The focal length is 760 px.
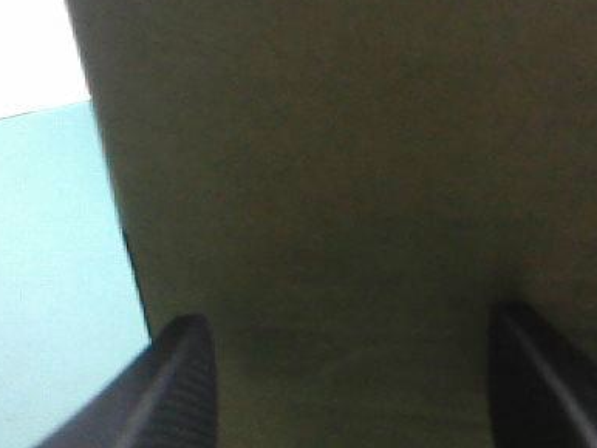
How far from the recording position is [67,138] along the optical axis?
756 mm

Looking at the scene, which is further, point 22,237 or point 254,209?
point 22,237

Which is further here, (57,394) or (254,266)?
(57,394)

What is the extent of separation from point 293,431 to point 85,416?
6.5 centimetres

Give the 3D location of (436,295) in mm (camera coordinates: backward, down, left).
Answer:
(-123, 12, -22)

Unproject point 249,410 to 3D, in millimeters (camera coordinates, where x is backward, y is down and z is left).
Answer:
(-149, 35, 9)

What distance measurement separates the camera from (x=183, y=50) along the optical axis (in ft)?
0.39

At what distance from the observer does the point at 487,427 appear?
132 millimetres

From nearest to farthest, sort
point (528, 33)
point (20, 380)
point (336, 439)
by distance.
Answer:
point (528, 33), point (336, 439), point (20, 380)

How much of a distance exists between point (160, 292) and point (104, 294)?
50.0 cm

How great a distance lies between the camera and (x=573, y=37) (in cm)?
9.8

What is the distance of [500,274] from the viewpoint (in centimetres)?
11.8

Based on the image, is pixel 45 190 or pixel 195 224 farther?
pixel 45 190

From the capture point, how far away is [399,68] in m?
0.11

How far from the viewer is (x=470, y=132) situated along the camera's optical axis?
0.11m

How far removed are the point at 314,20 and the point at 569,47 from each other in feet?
0.12

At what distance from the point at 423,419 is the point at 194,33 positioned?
76 millimetres

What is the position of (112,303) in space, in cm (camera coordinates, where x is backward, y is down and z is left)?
(-62.1, 6.2, 14.6)

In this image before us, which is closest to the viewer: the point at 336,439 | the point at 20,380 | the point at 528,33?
the point at 528,33

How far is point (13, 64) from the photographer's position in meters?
0.81

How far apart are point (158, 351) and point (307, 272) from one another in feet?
0.11

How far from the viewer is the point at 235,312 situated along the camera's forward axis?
0.14 m

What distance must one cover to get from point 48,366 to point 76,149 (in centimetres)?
26.5
